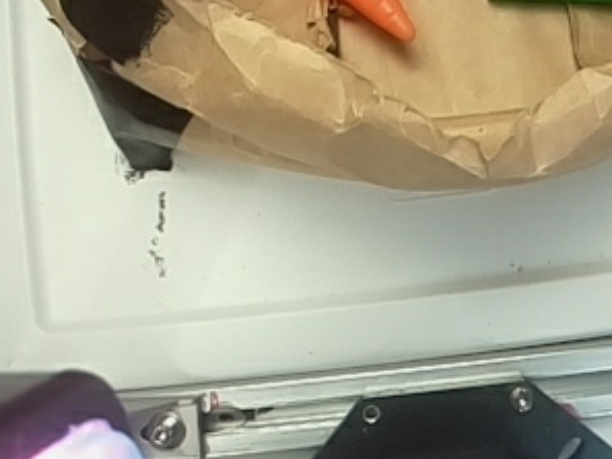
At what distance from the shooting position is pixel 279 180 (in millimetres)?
284

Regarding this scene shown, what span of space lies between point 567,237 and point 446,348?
0.219 ft

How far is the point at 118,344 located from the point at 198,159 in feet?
0.276

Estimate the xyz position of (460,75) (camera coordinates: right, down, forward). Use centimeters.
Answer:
(6.3, -6.3, 27.4)

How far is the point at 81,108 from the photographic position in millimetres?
298

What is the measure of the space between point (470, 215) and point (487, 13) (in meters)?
0.085

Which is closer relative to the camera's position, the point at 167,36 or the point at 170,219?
the point at 167,36

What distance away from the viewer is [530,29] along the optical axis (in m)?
0.269

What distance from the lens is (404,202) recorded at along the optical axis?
10.92 inches

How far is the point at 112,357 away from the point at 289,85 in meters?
0.169

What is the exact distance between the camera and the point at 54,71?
11.81 inches

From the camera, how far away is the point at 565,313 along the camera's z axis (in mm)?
268

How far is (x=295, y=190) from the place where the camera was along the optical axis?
28.3cm

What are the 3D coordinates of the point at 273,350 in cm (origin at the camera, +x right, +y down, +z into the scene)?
(-1.4, 5.0, 28.4)

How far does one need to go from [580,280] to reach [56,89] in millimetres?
236

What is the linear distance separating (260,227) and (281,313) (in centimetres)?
3.6

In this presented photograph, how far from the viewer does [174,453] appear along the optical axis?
0.285m

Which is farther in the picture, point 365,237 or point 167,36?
point 365,237

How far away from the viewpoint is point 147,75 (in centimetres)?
18.7

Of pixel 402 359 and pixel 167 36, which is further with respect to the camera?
pixel 402 359

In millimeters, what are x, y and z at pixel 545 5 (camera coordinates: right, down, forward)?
(98, -92, 267)
